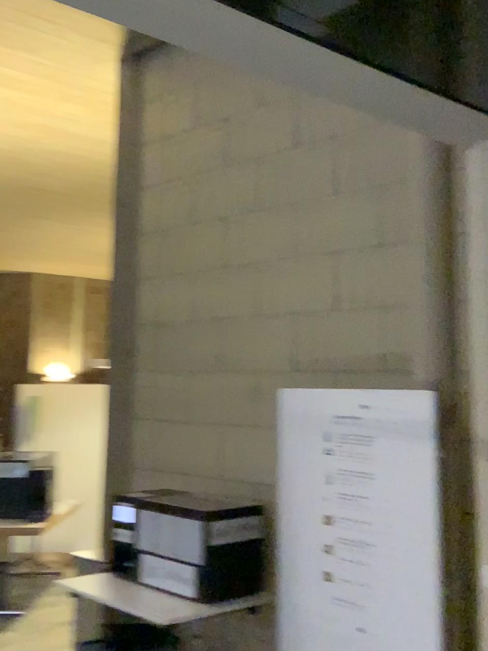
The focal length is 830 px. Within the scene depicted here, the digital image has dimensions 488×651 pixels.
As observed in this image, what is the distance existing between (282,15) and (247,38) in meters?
0.16

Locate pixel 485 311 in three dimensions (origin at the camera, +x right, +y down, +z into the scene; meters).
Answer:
(1.03, -0.06, 3.48)

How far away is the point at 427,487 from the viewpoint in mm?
3997

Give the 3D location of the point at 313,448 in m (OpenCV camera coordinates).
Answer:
(0.40, 0.70, 4.80)

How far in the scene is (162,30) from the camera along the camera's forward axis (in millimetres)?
2388

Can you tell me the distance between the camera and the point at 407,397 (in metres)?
4.13

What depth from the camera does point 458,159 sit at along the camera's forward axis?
13.4 feet

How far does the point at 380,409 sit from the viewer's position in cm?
431

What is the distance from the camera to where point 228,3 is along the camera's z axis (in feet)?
7.20

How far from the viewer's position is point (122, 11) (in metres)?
2.22

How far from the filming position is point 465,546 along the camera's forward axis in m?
3.97

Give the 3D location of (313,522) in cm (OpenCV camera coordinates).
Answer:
(40, 111, 478)

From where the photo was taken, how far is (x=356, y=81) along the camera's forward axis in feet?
8.89
